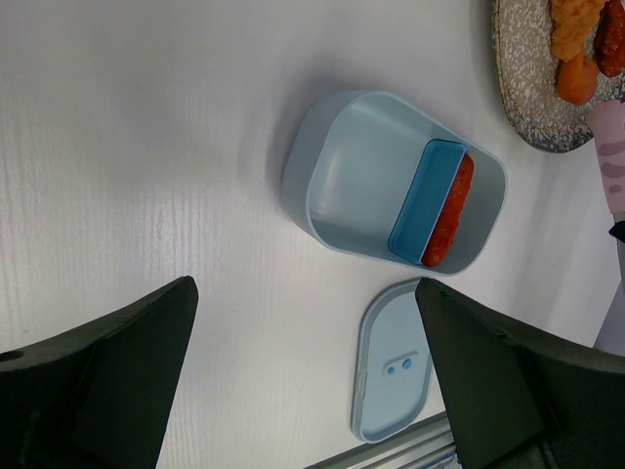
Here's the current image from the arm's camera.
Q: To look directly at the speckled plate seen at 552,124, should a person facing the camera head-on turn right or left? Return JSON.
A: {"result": "left"}
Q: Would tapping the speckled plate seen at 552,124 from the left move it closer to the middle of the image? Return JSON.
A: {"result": "no"}
